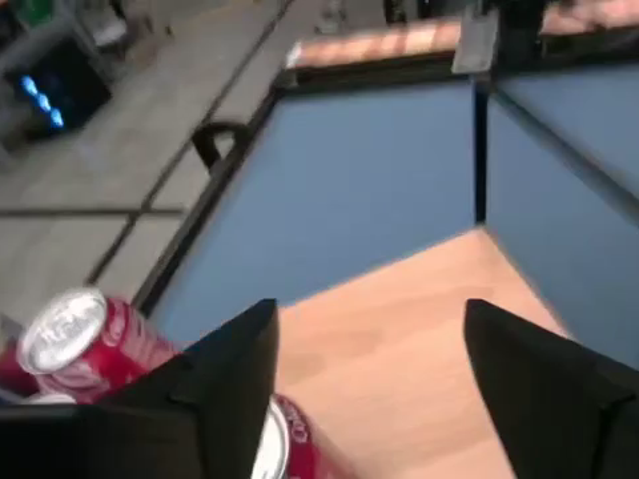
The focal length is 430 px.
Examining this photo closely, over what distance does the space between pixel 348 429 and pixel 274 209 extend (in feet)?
1.030

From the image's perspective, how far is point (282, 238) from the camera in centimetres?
50.9

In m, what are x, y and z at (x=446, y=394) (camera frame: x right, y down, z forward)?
(0.086, 0.105, 0.287)

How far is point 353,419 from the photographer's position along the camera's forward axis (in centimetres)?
29.6

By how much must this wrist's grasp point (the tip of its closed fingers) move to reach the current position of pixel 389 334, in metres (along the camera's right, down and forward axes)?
(0.041, 0.054, 0.223)

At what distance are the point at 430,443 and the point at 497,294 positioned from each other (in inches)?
4.81

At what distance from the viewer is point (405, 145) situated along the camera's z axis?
0.546 m

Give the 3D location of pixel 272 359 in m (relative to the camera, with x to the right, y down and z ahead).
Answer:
(-0.011, 0.027, 0.097)

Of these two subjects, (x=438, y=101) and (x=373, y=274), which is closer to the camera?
(x=373, y=274)

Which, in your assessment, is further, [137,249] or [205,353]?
[137,249]

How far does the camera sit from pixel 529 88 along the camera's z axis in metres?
0.544

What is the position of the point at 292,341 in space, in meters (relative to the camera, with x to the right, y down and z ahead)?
(-0.023, 0.084, 0.357)

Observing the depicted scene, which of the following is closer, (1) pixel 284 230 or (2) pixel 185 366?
(2) pixel 185 366

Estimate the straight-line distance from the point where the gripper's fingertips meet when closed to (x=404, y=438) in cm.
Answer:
20.4

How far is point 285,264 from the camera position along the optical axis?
481 millimetres

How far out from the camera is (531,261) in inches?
15.20

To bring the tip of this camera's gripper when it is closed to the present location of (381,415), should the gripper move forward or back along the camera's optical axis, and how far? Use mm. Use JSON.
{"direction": "forward", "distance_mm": 182}

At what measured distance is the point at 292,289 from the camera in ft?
1.486

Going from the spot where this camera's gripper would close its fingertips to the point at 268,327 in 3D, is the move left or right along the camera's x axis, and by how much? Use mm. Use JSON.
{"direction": "left", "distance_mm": 24}

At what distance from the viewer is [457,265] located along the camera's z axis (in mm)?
352

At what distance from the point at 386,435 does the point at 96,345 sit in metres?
0.186

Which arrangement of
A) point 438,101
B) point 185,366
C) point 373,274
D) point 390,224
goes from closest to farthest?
point 185,366 < point 373,274 < point 390,224 < point 438,101

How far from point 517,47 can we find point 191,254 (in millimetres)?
486

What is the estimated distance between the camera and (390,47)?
0.705m

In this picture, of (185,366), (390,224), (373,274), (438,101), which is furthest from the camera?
(438,101)

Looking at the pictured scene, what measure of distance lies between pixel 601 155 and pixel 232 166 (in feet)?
1.446

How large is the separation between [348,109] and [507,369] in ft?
1.997
